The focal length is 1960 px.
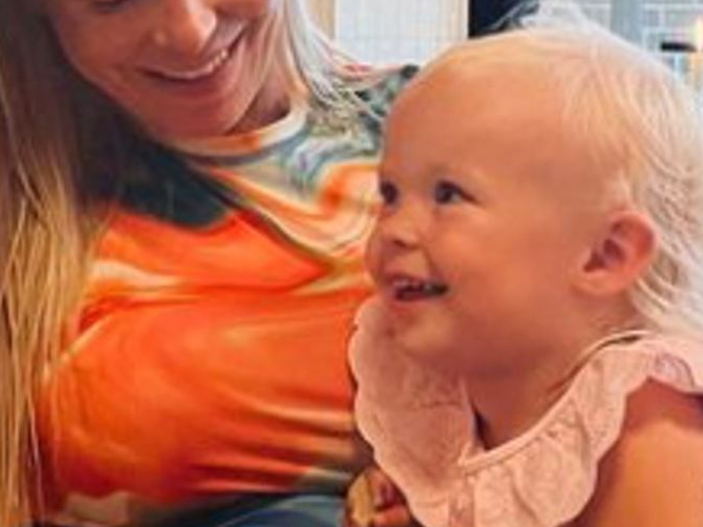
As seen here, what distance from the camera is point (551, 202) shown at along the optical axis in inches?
51.8

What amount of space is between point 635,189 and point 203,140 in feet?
1.22

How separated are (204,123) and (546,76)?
32 cm

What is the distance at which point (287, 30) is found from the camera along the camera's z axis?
62.6 inches

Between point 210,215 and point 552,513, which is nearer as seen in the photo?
point 552,513

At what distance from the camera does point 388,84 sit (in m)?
1.65

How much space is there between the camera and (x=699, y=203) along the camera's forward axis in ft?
4.51

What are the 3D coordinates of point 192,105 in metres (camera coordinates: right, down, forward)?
(-0.12, -0.12, 1.52)

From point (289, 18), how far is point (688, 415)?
497 millimetres

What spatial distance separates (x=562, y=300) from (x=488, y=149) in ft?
0.37

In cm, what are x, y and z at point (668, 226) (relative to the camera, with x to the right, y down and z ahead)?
(21, -3, 136)

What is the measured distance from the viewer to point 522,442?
4.29 ft

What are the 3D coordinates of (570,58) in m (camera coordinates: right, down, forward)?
(0.15, -0.14, 1.37)

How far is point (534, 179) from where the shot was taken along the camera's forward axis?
1.32 m

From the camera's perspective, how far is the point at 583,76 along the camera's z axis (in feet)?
4.42

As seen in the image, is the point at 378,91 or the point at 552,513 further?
the point at 378,91

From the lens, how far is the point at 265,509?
4.86ft

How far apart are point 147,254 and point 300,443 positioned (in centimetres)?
18

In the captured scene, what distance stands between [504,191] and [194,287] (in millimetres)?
288

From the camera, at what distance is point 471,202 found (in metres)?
1.32
